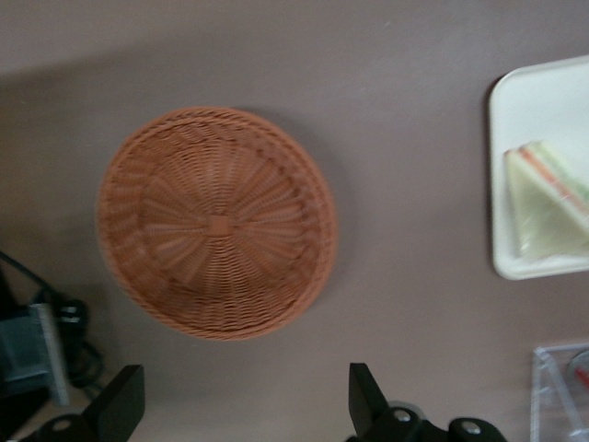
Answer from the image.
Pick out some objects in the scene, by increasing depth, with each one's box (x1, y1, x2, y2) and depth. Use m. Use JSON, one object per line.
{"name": "white tray", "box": [490, 56, 589, 279], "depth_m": 0.426}
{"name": "wrapped sandwich", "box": [505, 142, 589, 258], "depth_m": 0.456}
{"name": "brown wicker basket", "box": [98, 108, 337, 340], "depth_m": 0.470}
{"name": "clear plastic box", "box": [531, 343, 589, 442], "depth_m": 0.537}

